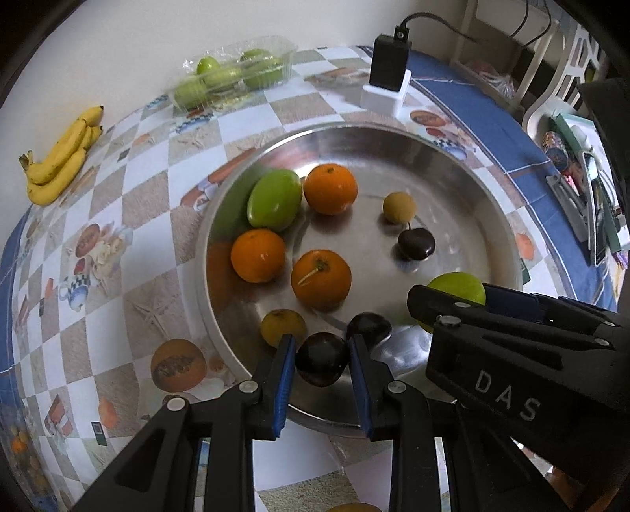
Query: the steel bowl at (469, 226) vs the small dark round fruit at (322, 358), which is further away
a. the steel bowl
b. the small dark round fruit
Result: a
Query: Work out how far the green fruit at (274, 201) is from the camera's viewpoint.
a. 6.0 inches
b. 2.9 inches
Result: a
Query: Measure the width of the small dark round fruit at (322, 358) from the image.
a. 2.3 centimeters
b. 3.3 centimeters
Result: a
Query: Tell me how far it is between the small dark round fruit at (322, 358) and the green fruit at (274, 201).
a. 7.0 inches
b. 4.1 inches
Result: b
